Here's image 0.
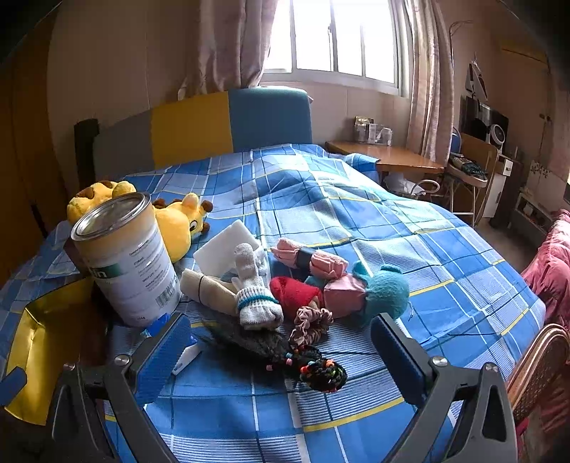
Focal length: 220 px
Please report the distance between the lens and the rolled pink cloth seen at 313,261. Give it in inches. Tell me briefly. Depth: 12.6 inches.
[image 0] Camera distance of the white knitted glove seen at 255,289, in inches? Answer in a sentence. The depth is 10.7 inches.
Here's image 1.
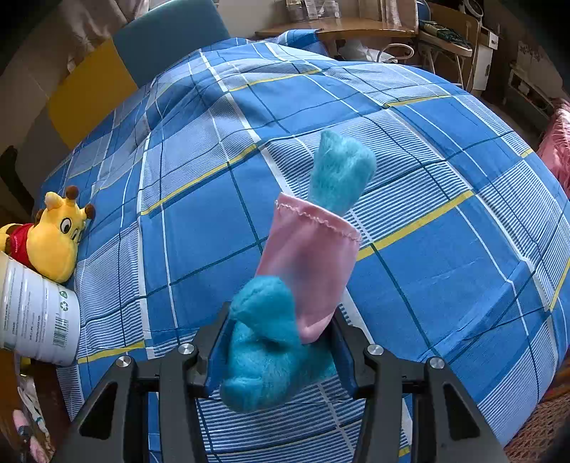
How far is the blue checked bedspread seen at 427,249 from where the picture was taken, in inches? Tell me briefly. About 5.5 inches.
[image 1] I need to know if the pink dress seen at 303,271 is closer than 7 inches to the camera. Yes
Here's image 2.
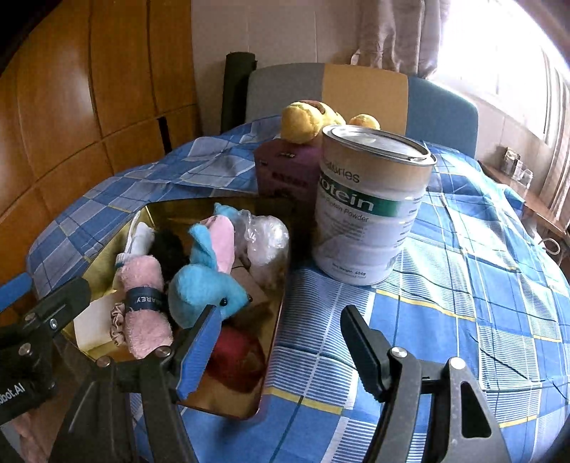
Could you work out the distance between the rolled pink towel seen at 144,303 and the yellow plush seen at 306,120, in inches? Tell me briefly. Just about 10.9 inches.
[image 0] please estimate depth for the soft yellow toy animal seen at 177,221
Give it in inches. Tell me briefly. Close to 13.5 inches.
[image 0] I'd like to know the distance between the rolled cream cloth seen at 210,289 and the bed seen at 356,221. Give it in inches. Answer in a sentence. The distance is about 13.8 inches.
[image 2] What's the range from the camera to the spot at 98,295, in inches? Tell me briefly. About 9.2 inches.
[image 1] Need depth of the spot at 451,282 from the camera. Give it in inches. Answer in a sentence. It's about 4.9 inches away.
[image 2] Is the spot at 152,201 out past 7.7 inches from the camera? Yes
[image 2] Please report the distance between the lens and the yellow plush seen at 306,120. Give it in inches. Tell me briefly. Roughly 9.3 inches.
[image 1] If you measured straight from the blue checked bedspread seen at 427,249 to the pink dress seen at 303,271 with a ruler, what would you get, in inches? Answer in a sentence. The distance is about 4.6 inches.
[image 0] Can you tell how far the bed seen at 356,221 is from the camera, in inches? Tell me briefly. Looks like 18.8 inches.
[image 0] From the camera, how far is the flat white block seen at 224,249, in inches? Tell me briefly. Roughly 12.8 inches.
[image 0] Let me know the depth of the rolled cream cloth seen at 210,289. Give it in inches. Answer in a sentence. I'd say 11.3 inches.
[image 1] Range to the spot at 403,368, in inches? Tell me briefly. 2.6 inches.
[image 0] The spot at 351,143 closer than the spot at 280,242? No
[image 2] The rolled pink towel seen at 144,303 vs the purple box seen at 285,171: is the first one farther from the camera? No
